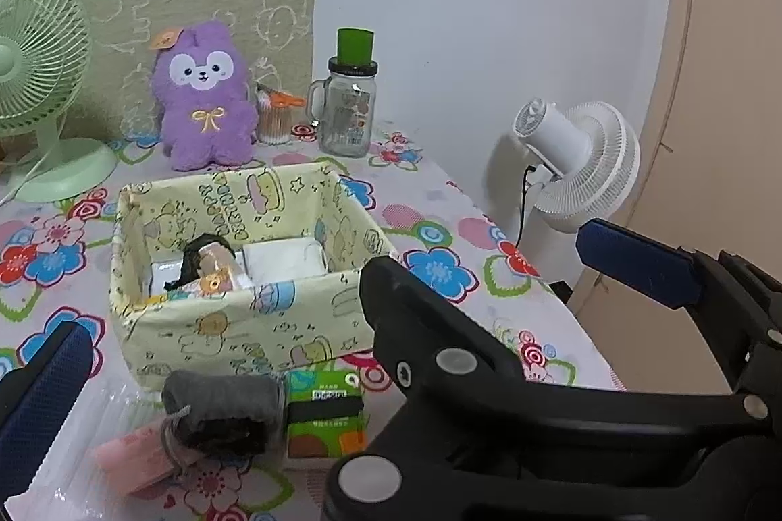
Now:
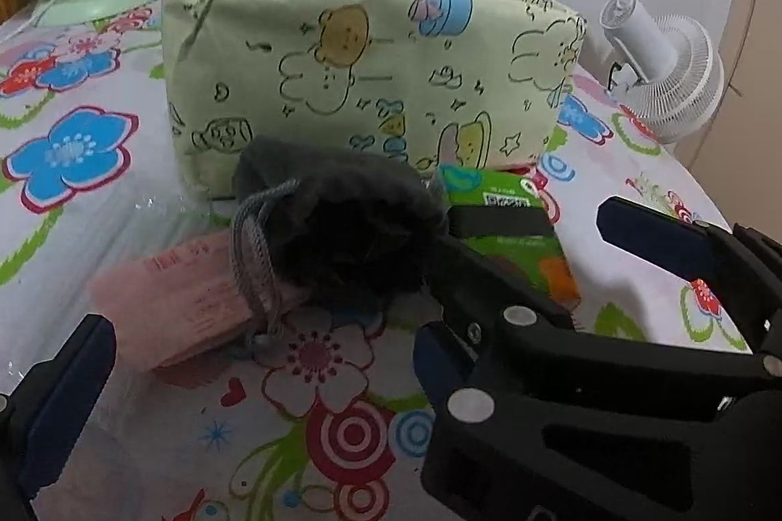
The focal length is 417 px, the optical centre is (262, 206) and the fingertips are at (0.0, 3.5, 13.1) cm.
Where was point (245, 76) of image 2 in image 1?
[160, 347]
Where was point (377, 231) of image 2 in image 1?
[232, 430]
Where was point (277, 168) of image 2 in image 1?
[183, 394]
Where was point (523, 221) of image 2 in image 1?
[338, 407]
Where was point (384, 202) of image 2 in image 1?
[234, 418]
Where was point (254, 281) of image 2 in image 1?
[173, 453]
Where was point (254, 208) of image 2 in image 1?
[169, 422]
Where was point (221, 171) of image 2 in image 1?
[157, 383]
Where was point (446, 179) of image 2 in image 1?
[290, 383]
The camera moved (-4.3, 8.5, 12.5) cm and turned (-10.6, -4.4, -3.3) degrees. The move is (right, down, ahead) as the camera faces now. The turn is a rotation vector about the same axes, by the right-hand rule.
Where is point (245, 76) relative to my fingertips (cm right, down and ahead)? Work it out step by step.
Match in image 1: (160, 347)
Lens distortion: too large to triangulate
Depth ≈ 14.1 cm
Right of the camera ≈ -0.6 cm
Down from the camera ≈ -4.6 cm
From the fingertips = (right, down, depth) − fingertips = (-0.6, -4.6, 14.1) − (0.0, 3.5, 13.1) = (-0.6, -8.1, 1.0) cm
Would closing now pinch that exact spot? no
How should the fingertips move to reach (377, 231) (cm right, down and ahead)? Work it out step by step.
Match in image 1: (232, 430)
Lens distortion: too large to triangulate
Depth ≈ 12.7 cm
Right of the camera = (x − centre x) × depth / focal length = (377 − 262) × 12.7 / 417 = 3.5 cm
Down from the camera = (y − centre y) × depth / focal length = (231 − 206) × 12.7 / 417 = 0.8 cm
From the fingertips = (right, down, depth) − fingertips = (3.5, 0.8, 12.7) − (0.0, 3.5, 13.1) = (3.5, -2.7, -0.4) cm
Would closing now pinch that exact spot? no
